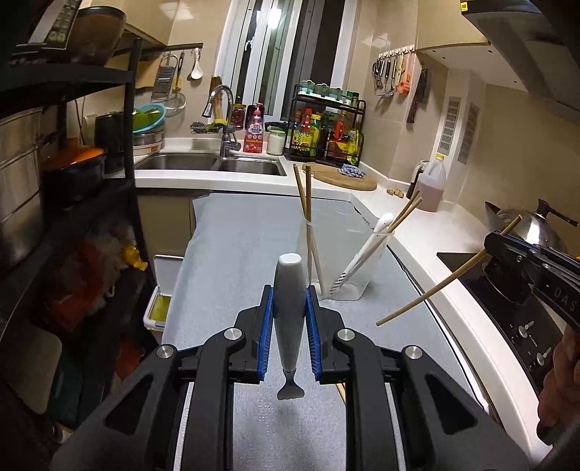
What distance separates the surface at (x=166, y=289) from the camera?
[A] 68 inches [B] 35 inches

B

So how far away from us is the grey mat at pixel (x=236, y=254) in this picture?
[A] 19 inches [B] 9 inches [C] 4 inches [D] 2 inches

A

What is the depth value of the white-handled fork at pixel (x=288, y=312)?
[A] 40 inches [B] 19 inches [C] 9 inches [D] 4 inches

D

How far does the camera sit from the black rack at pixel (x=115, y=192)?
[A] 30 inches [B] 22 inches [C] 42 inches

B

What's the camera depth reading for the surface at (x=274, y=347)?
[A] 18 inches [B] 12 inches

B

If you measured straight from the grey mat at pixel (x=236, y=254) to the black rack at pixel (x=115, y=192) with a ruler, what would you get?
[A] 10 inches [B] 19 inches [C] 5 inches

B

Tell me which of the surface at (x=433, y=263) and the surface at (x=230, y=184) is more distant from the lens.
[A] the surface at (x=230, y=184) [B] the surface at (x=433, y=263)

A

If I'm looking through this camera, how far away is the surface at (x=337, y=153)?
[A] 45 inches [B] 70 inches

A

